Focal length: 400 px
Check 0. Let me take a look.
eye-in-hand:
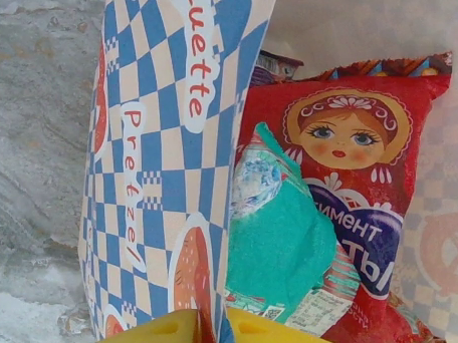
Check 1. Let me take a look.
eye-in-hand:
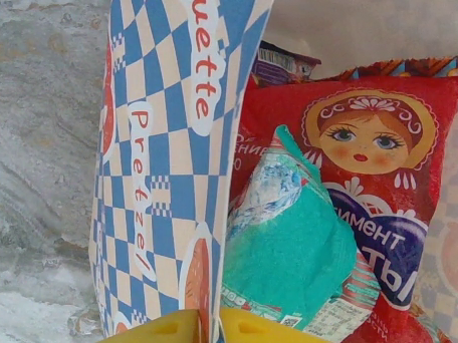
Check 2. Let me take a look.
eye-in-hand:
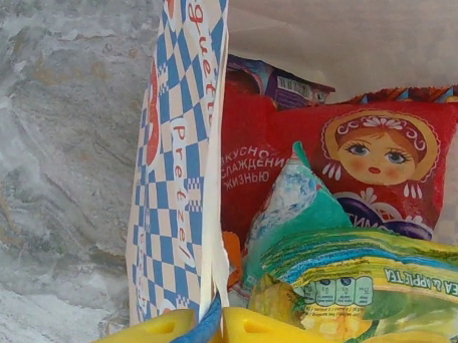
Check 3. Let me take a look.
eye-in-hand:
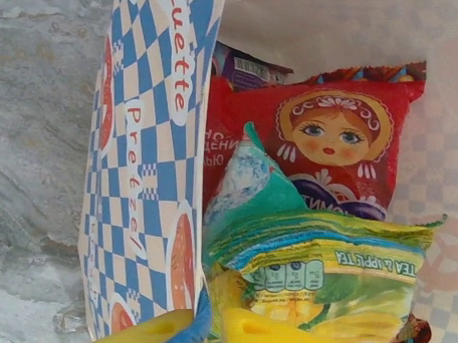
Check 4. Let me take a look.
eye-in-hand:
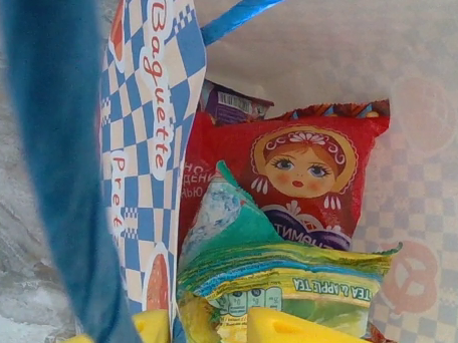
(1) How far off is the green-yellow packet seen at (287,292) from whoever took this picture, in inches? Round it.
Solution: 7 inches
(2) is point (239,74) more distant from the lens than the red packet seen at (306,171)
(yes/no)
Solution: yes
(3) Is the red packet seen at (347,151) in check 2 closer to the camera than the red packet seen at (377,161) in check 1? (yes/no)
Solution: no
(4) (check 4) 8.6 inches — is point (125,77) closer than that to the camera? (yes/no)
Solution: yes
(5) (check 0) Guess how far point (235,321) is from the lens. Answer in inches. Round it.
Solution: 3 inches
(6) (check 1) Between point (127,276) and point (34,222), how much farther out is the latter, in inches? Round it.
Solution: 5 inches
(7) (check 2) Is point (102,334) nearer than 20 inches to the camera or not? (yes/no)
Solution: yes
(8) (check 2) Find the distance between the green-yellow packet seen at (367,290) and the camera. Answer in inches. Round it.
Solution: 7 inches
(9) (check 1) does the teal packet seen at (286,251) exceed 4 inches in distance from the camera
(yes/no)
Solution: yes
